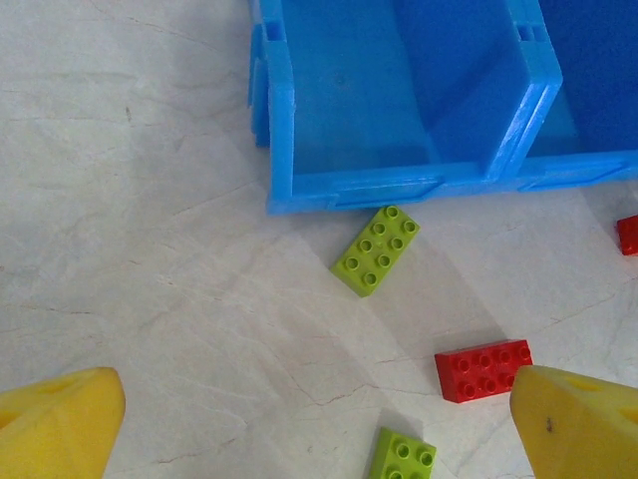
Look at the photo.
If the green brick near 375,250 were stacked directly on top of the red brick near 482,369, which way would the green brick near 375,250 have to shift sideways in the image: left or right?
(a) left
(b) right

b

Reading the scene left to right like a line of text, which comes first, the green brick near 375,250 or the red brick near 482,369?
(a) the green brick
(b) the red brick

a

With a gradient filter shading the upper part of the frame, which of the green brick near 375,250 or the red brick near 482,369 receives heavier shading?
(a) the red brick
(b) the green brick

b

